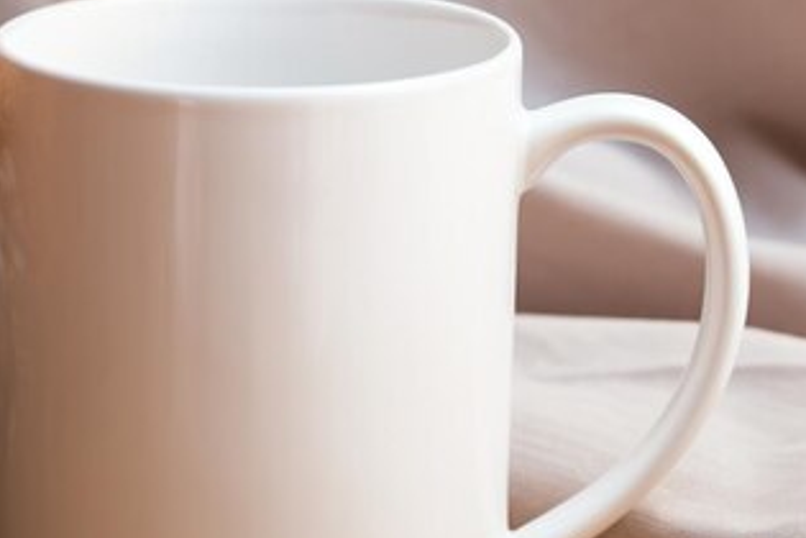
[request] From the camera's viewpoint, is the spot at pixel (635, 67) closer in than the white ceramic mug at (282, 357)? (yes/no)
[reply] no
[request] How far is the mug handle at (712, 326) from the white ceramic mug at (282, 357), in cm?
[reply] 7.2cm
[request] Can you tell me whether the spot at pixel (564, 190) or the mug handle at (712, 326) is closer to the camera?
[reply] the mug handle at (712, 326)
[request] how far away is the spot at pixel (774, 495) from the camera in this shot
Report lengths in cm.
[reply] 64.0cm
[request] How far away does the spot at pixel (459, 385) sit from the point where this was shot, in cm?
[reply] 58.9cm
